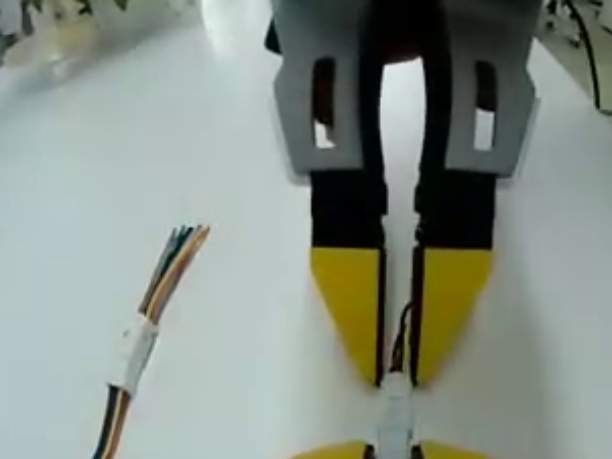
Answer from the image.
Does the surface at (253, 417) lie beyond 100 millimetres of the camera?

yes

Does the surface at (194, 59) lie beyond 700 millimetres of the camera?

no

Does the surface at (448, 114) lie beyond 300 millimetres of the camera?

no

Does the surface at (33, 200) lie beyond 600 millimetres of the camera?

no

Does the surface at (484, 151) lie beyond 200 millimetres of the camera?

no

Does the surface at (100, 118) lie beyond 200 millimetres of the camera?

yes

